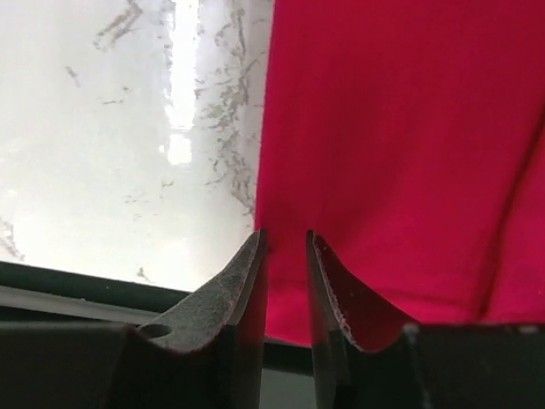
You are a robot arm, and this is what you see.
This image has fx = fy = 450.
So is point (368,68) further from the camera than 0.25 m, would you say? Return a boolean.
False
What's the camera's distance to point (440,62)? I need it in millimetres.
Approximately 128 mm.
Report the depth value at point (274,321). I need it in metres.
Approximately 0.177 m.
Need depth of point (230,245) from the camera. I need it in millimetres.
Approximately 169 mm.
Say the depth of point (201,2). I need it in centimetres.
Approximately 12.8 cm.
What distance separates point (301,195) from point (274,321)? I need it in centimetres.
Approximately 5.6 cm.
